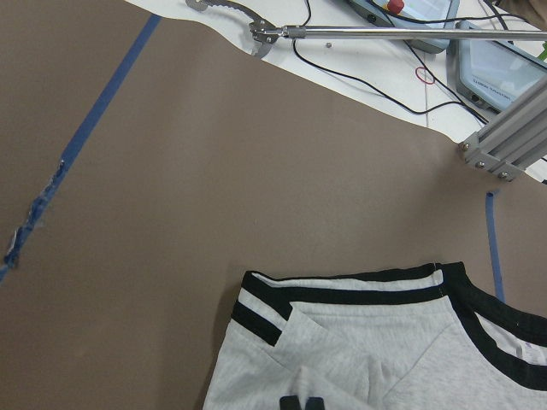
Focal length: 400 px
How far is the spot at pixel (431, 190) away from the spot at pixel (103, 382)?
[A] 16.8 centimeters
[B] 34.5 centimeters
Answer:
B
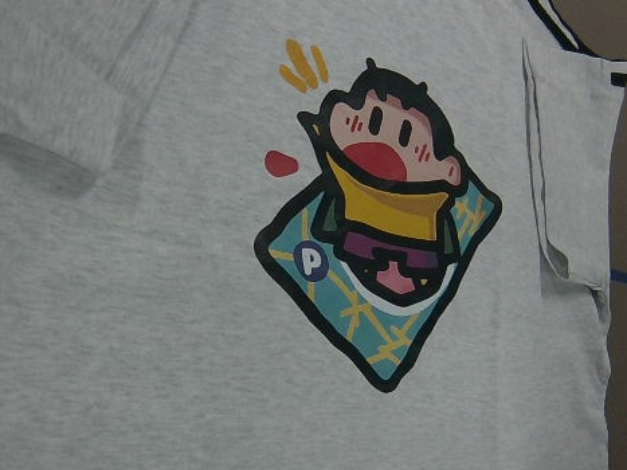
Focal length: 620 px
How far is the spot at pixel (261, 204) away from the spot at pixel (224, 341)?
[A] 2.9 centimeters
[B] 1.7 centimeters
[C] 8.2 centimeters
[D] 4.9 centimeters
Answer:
C
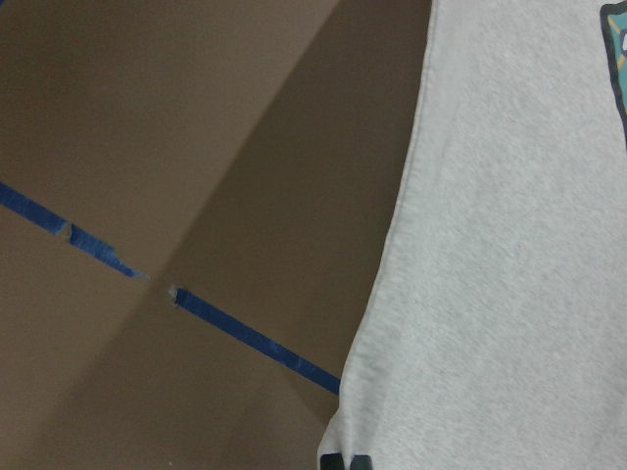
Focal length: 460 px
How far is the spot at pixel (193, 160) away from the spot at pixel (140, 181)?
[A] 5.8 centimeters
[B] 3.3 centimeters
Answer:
B
